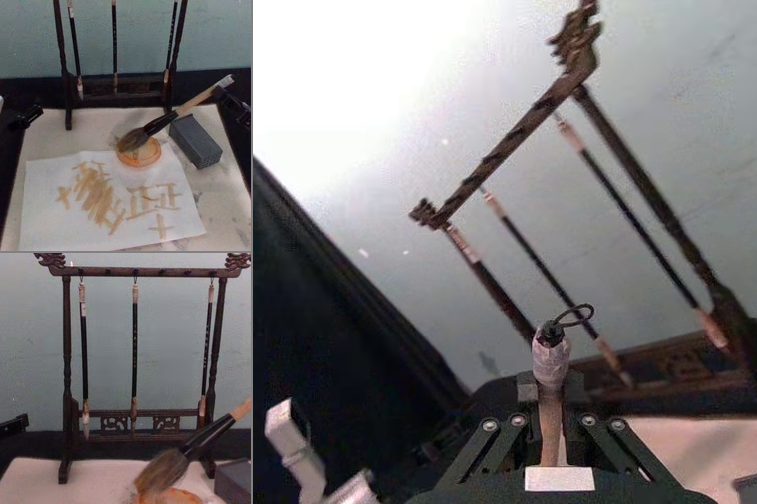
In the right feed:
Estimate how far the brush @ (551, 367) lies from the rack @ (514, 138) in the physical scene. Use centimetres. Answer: 25.1 centimetres
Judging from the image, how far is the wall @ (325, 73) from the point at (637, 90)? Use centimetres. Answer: 58.7 centimetres
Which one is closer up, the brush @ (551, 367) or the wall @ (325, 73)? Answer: the brush
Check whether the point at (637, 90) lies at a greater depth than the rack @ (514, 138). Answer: yes
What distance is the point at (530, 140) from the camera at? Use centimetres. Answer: 55.4 centimetres
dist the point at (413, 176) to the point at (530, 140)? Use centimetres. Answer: 28.8 centimetres
